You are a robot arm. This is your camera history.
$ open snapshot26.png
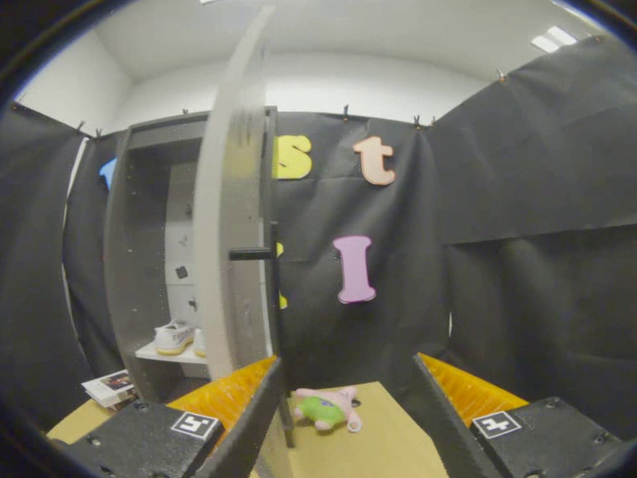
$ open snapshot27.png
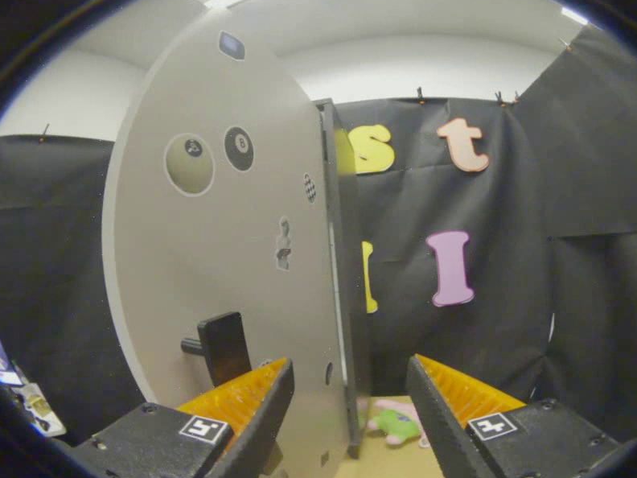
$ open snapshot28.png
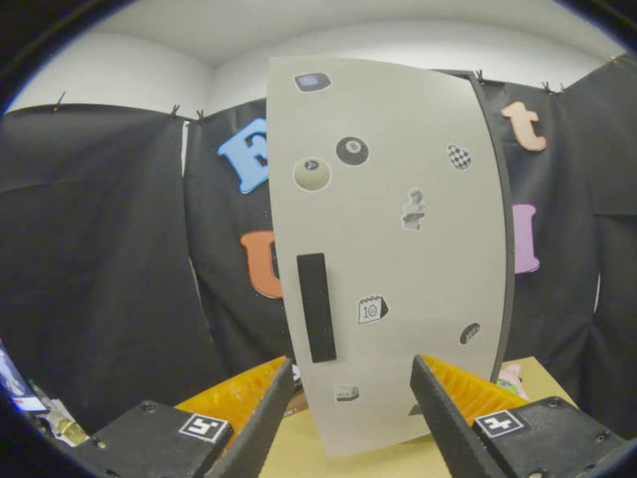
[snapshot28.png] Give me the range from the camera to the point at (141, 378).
The camera is 0.735 m from the point at (141, 378).
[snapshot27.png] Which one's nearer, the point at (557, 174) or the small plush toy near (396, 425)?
It's the small plush toy near (396, 425).
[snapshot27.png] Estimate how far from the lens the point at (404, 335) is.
I'd estimate 0.892 m.
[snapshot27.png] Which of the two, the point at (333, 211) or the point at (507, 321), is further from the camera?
The point at (507, 321), by depth.
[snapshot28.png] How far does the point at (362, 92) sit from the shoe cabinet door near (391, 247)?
Close to 0.233 m.
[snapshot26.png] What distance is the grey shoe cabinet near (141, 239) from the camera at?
Looks like 0.595 m.
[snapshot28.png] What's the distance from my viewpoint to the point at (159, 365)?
Around 0.826 m.
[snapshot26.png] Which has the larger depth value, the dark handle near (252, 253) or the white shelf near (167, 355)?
The white shelf is more distant.
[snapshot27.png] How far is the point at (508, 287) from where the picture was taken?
Depth: 0.785 m.
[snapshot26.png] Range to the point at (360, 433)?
0.549 m from the camera.
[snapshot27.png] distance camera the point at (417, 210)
Estimated at 0.919 m.
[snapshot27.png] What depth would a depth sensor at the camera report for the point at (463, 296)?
Close to 0.840 m.
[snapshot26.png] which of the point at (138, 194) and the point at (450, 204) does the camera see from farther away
The point at (450, 204) is the farther one.
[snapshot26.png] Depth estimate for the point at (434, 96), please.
The point at (434, 96) sits about 1.265 m away.
